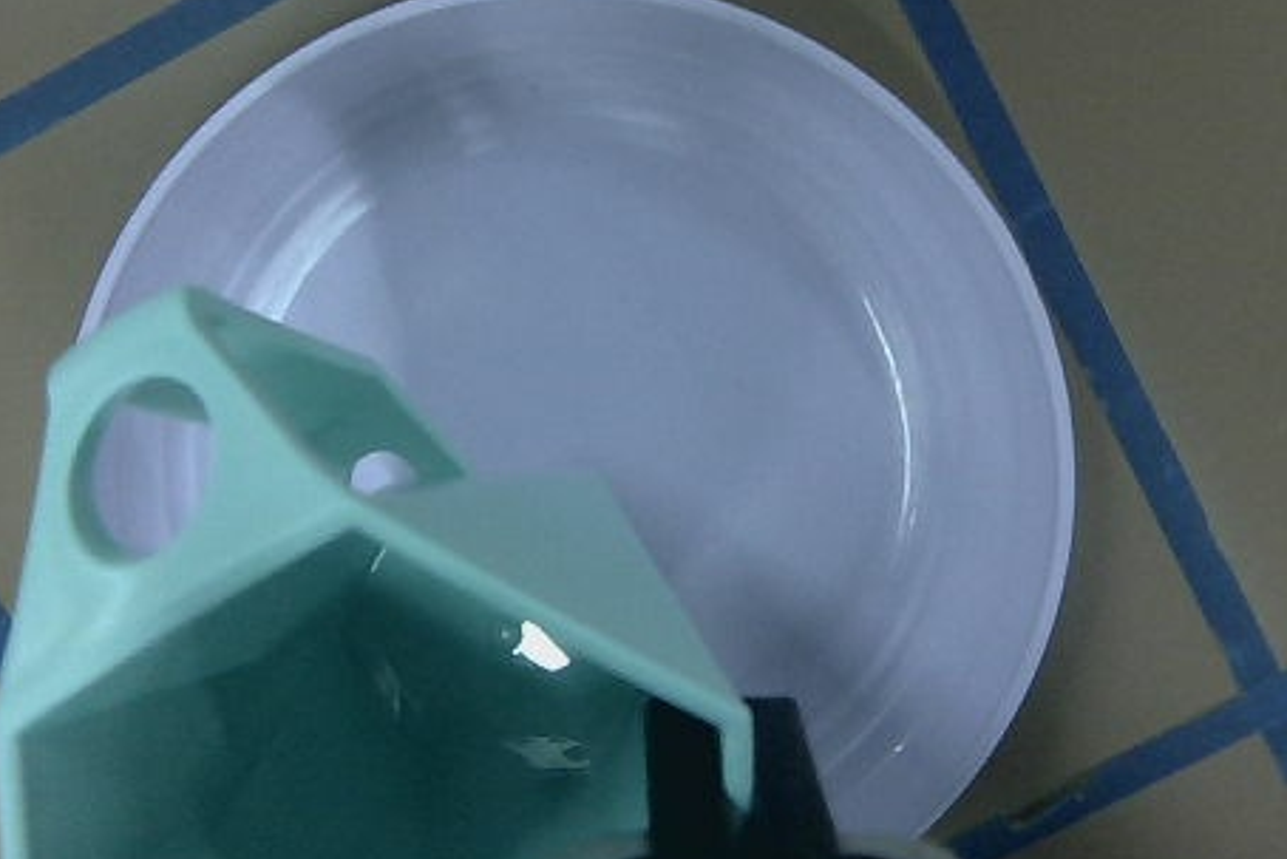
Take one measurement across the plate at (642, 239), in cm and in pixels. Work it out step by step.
Physical size ~ 18.6 cm
Opposite edges: (272, 70), (1059, 586)
Size in pixels = sqrt((1059 - 272)**2 + (586 - 70)**2) = 941 px
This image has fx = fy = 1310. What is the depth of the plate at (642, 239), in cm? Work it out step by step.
Distance from the camera = focal length * physical size / size in pixels = 1310 * 18.6 / 941 = 25.9 cm
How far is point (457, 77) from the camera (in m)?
0.27
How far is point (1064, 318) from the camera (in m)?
0.28
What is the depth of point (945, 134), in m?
0.28
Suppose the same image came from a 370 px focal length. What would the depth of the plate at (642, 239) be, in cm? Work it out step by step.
Distance from the camera = focal length * physical size / size in pixels = 370 * 18.6 / 941 = 7.3 cm
